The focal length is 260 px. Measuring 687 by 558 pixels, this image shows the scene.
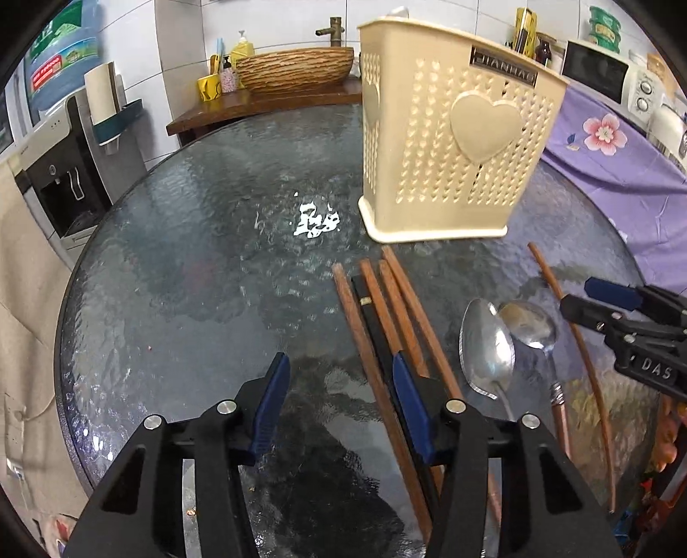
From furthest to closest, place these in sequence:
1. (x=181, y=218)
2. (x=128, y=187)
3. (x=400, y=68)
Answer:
(x=128, y=187) → (x=181, y=218) → (x=400, y=68)

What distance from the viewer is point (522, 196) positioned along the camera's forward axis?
0.26m

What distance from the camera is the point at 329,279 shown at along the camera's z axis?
17.7 centimetres

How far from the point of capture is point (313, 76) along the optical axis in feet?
1.85

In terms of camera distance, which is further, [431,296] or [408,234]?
[408,234]

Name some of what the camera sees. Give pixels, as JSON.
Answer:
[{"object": "glass table", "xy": [193, 257]}]

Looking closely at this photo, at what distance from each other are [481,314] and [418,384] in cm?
7.0

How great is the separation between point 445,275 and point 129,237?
31.2cm

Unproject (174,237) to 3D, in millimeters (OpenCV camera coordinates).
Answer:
(-159, -49, 208)

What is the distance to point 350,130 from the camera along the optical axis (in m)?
0.37

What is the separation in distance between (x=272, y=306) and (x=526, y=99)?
21.5 cm

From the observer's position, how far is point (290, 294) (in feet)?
0.56

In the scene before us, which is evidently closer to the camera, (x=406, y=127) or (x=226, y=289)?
(x=406, y=127)

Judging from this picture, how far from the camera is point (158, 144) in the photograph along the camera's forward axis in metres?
0.62

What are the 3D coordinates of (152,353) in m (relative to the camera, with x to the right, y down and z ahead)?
(-0.128, 0.043, 0.139)

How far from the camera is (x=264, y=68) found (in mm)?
518

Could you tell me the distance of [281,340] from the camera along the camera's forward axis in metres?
0.15

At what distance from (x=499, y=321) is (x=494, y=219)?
10.8cm
